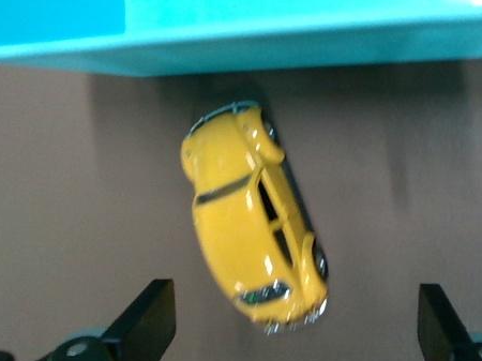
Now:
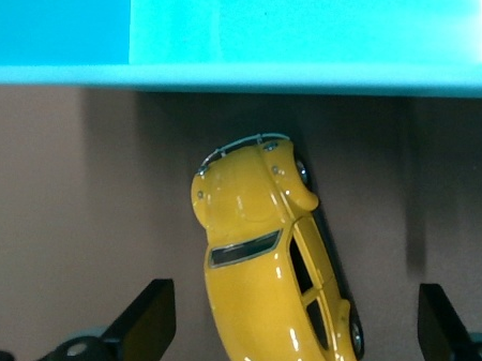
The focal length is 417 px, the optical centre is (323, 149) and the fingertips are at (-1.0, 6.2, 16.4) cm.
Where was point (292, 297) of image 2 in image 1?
[261, 225]
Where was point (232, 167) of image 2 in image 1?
[212, 130]
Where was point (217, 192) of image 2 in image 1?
[201, 150]
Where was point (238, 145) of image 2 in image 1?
[218, 113]
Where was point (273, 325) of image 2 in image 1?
[247, 247]
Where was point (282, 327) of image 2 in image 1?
[254, 248]
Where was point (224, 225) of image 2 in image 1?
[207, 176]
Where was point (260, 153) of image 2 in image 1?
[234, 117]
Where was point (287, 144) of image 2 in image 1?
[256, 108]
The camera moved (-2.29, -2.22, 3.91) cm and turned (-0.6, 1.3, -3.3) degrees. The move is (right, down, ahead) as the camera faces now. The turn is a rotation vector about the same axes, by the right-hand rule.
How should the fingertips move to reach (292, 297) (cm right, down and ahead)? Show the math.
In image 1: (261, 225)
Lens distortion: small
With the camera's turn undone = (261, 225) rotated by (0.6, -1.3, 3.3) degrees = (247, 217)
Disparity in y = 217 - 297 = -80 px
Pixels from centre = 217 - 149 = 68 px
Depth = (focal length · move down - pixels from centre · move ahead) / disparity = (417 · (-2.22) - 68 · 3.91) / (-80) = (-925.74 - 265.88) / (-80) = -1191.62 / (-80) = 14.9 cm
Right of the camera = (x - centre x) · depth / focal length = (292 - 323) · 14.9 / 417 = -1.1 cm
Down from the camera = (y - centre y) · depth / focal length = (297 - 149) · 14.9 / 417 = 5.3 cm
From the fingertips = (right, down, depth) - fingertips = (-1.1, 5.3, 14.9) - (-1.0, 6.2, 16.4) = (-0.1, -0.9, -1.5) cm
Between the fingers? maybe
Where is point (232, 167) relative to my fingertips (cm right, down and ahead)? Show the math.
In image 1: (212, 130)
Lens distortion: small
With the camera's turn undone = (212, 130) rotated by (0.6, -1.3, 3.3) degrees = (203, 119)
Disparity in y = 119 - 167 = -48 px
Pixels from centre = 119 - 149 = -30 px
Depth = (focal length · move down - pixels from centre · move ahead) / disparity = (417 · (-2.22) - (-30) · 3.91) / (-48) = (-925.74 - (-117.3)) / (-48) = -808.44 / (-48) = 16.8 cm
Right of the camera = (x - centre x) · depth / focal length = (232 - 323) · 16.8 / 417 = -3.7 cm
Down from the camera = (y - centre y) · depth / focal length = (167 - 149) · 16.8 / 417 = 0.7 cm
From the fingertips = (right, down, depth) - fingertips = (-3.7, 0.7, 16.8) - (-1.0, 6.2, 16.4) = (-2.7, -5.5, 0.4) cm
Between the fingers? no
